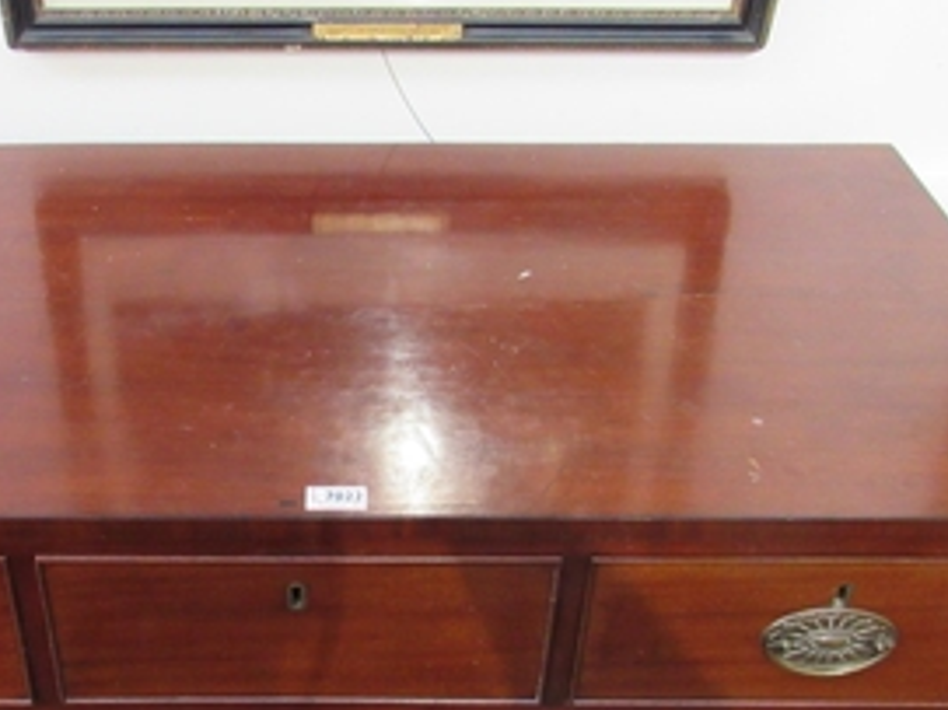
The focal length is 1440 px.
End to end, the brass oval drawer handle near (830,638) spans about 9.7 centimeters.
